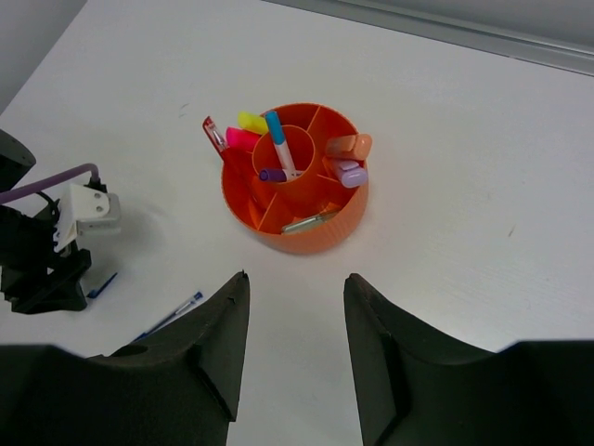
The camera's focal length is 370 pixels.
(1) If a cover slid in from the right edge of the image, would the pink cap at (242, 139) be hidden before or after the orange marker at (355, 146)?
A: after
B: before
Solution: A
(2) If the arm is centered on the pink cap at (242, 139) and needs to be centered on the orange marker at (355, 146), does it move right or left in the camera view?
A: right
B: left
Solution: A
